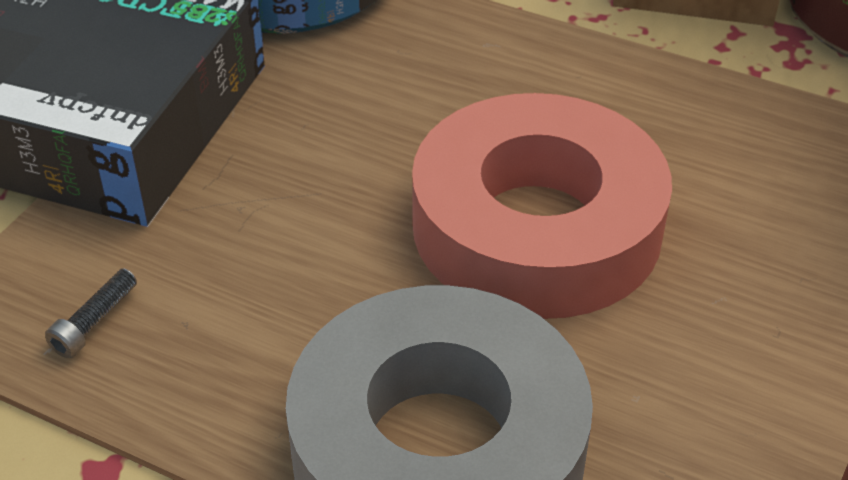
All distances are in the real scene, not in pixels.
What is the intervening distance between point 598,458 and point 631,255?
0.176 ft

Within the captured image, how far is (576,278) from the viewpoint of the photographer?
0.315 metres

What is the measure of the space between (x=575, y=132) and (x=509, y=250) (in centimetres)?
4.9

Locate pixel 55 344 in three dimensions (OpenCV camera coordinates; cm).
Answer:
(-9.1, 2.6, 31.4)

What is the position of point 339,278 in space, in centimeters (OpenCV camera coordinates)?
(-2.2, 1.0, 33.4)

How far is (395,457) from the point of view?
0.889ft

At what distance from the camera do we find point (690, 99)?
388 millimetres

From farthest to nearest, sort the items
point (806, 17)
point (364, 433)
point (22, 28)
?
point (806, 17) → point (22, 28) → point (364, 433)

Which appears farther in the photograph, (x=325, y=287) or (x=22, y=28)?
(x=22, y=28)

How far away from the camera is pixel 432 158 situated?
0.339 m

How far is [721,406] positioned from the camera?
0.305 metres

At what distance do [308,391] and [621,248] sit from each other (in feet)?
0.285

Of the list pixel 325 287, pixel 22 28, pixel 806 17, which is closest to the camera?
pixel 325 287

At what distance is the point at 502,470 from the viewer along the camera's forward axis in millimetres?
269

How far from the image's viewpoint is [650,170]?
1.102ft

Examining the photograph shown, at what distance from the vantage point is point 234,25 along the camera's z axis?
0.369 m

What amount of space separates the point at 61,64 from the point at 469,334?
14.3 cm

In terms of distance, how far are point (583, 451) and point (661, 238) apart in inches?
3.16

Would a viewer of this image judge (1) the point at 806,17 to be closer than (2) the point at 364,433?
No

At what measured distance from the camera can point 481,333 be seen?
0.296m

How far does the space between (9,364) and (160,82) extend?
8.6 cm

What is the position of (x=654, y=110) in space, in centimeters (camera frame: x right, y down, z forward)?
(6.9, -3.9, 38.4)
